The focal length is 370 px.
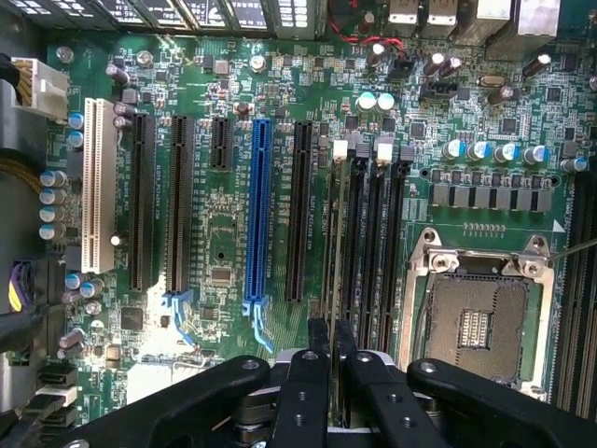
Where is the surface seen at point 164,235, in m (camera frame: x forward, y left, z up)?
(0.191, 0.069, -0.004)

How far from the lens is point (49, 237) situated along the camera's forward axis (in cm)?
18.5

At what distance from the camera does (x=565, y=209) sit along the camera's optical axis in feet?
0.610

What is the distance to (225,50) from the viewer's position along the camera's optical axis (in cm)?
18.5

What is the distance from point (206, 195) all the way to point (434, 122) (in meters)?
0.122

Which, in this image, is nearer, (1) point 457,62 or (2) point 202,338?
(1) point 457,62

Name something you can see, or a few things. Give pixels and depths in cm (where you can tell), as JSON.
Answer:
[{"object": "long blue connector", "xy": [260, 214], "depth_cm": 18.3}, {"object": "ram", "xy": [333, 243]}, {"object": "green motherboard", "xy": [215, 252], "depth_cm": 19.3}, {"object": "black expansion socket", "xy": [299, 214], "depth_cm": 18.5}, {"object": "open processor socket", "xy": [476, 323], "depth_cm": 19.0}]

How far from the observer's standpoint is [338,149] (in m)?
0.168

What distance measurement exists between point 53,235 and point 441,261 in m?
0.197

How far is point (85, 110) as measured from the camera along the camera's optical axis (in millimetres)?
173

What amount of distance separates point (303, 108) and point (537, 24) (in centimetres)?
10.6

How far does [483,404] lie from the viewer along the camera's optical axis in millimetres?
86

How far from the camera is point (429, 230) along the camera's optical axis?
18.8cm

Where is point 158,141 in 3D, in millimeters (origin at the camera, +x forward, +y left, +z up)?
(188, 72, 45)

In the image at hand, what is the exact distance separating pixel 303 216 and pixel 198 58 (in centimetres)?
9.6

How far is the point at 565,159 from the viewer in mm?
184

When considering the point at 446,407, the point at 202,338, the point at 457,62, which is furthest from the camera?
the point at 202,338

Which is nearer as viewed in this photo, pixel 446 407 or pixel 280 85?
pixel 446 407
